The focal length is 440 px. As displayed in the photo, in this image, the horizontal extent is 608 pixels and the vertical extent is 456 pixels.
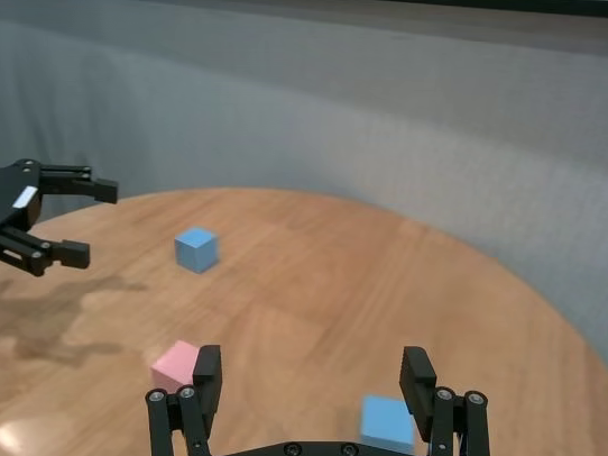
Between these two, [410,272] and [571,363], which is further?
[410,272]

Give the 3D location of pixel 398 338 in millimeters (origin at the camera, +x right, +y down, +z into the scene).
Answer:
(78, 92, 369)

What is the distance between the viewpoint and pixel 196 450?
115mm

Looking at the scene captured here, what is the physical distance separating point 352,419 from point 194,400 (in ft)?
0.631

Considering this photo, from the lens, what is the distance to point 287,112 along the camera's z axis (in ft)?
2.104

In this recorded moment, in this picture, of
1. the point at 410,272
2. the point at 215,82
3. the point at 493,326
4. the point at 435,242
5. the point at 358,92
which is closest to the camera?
the point at 493,326

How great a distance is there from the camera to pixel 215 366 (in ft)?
0.490

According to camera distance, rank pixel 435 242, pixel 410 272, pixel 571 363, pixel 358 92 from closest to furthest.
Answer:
1. pixel 571 363
2. pixel 410 272
3. pixel 435 242
4. pixel 358 92

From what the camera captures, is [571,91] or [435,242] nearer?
[571,91]

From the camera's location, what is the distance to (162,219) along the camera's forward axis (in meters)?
0.523

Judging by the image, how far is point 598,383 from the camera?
33.8 centimetres

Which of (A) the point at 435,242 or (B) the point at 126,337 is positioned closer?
(B) the point at 126,337

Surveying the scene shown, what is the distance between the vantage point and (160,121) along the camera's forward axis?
2.849 feet

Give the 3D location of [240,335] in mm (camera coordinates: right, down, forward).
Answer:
(-52, 88, 359)

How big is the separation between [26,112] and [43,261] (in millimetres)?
1373

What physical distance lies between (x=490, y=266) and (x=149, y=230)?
376 millimetres

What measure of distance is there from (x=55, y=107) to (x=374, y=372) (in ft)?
4.034

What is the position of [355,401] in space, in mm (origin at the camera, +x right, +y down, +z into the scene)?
(36, 122, 309)

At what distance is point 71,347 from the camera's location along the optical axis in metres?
0.333

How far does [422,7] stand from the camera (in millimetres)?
468

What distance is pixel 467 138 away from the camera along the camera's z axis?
1.586 feet

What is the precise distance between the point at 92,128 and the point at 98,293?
32.91 inches

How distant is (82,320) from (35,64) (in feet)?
3.722
